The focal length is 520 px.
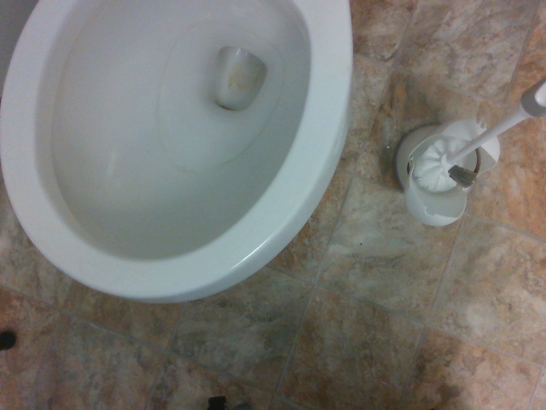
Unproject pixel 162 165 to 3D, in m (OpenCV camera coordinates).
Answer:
(-0.150, -0.045, 0.696)

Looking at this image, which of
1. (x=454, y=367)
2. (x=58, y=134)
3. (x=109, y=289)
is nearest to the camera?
(x=109, y=289)

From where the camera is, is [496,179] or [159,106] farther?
[496,179]

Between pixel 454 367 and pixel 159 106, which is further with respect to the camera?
pixel 454 367

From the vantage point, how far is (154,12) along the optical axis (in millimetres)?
636

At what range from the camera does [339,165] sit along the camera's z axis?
88.5cm

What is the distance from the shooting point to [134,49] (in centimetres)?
65.7

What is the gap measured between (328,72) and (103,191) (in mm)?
310

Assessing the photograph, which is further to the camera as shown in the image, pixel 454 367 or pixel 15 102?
pixel 454 367

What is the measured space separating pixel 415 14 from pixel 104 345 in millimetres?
772

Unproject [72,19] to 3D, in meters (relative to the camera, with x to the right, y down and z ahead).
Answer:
(-0.218, -0.194, 0.564)

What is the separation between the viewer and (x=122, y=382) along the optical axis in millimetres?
873

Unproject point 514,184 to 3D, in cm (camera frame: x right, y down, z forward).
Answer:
(39.7, -2.4, 86.6)

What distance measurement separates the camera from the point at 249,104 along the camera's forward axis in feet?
2.359

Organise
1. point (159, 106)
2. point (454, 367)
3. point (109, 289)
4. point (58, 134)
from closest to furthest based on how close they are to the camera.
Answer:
point (109, 289) → point (58, 134) → point (159, 106) → point (454, 367)

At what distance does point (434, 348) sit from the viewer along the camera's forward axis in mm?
851

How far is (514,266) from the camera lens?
855mm

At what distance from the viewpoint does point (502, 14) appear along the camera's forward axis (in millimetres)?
886

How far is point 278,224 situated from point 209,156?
22.3cm

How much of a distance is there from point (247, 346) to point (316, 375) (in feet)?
0.404

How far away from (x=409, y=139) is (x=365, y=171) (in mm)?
89

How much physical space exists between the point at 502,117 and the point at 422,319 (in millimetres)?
362

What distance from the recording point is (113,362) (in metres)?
0.876
